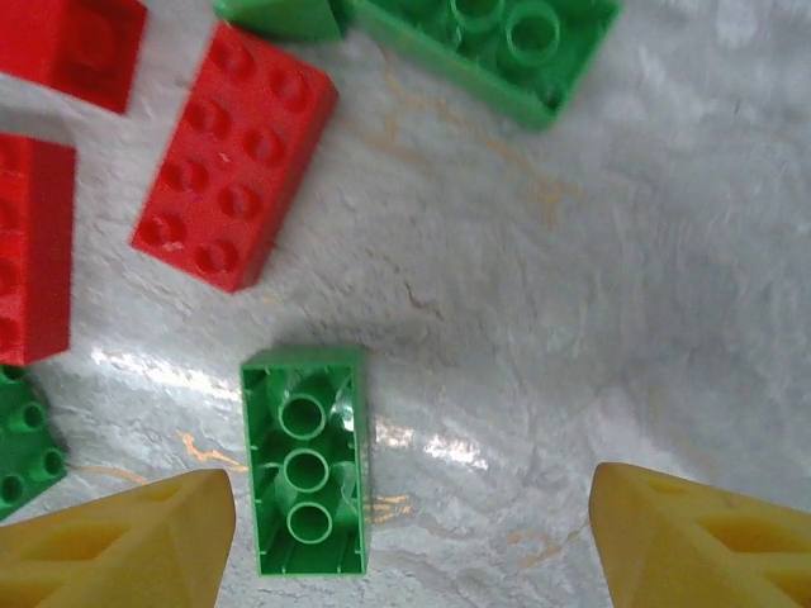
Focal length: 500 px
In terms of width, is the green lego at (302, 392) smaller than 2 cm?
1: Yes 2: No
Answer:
2
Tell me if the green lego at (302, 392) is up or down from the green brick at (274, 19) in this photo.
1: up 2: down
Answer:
2
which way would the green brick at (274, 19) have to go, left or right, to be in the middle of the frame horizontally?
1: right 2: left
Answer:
1
